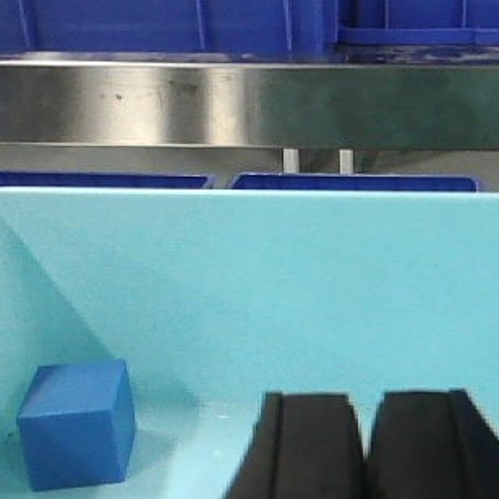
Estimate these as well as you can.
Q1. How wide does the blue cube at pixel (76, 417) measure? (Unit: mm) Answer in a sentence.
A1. A gripper closing on the blue cube at pixel (76, 417) needs an opening of about 45 mm.

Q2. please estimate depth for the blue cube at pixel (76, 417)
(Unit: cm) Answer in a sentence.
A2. The blue cube at pixel (76, 417) is at a depth of 30 cm.

